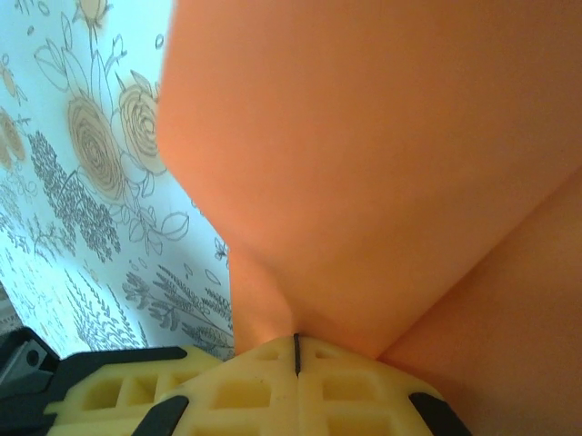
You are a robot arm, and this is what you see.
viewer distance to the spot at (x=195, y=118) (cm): 8.7
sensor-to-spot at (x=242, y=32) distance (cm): 6.9
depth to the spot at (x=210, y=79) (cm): 7.9
